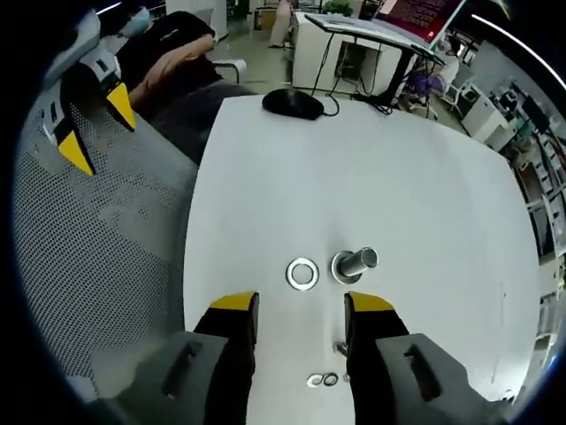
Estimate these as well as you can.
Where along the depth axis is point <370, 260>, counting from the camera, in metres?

0.14

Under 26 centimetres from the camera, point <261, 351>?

yes

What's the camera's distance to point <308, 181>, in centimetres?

25

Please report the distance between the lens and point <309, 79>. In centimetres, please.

168

